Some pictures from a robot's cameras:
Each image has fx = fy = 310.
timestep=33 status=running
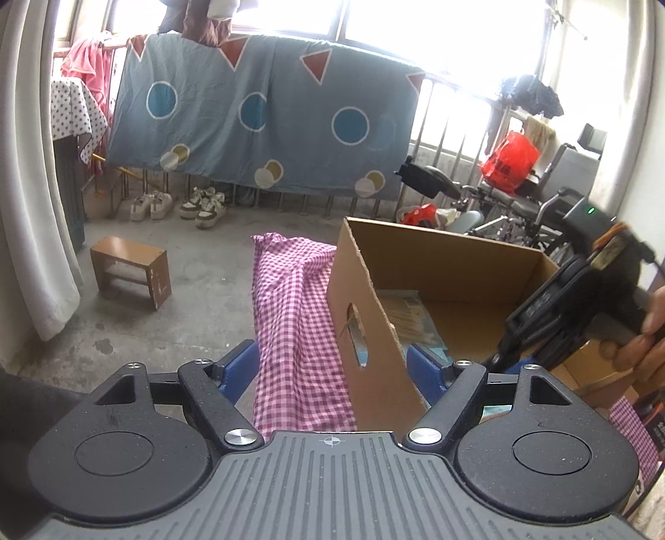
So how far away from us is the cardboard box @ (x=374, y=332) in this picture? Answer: About 0.24 m
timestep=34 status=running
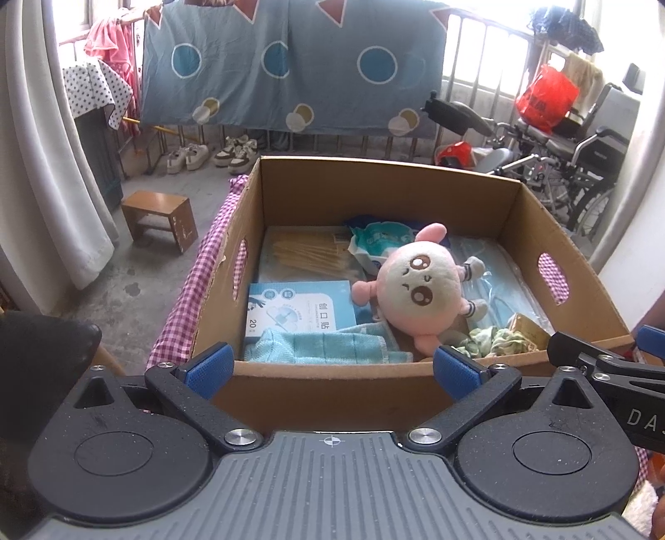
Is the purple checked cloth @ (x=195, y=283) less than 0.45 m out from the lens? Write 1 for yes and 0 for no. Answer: 1
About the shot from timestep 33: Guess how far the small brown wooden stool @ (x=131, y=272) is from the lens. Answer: About 0.92 m
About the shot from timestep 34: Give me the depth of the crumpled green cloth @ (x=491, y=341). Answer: About 0.25 m
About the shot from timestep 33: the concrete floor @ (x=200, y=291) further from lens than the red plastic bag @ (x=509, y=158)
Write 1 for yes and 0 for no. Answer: 0
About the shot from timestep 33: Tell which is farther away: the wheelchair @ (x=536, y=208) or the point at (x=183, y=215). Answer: The point at (x=183, y=215)
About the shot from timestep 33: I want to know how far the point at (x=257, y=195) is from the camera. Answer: About 1.71 m
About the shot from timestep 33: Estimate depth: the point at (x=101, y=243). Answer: About 0.87 m
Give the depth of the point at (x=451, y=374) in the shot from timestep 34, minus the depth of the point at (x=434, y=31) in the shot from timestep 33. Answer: -1.31 m
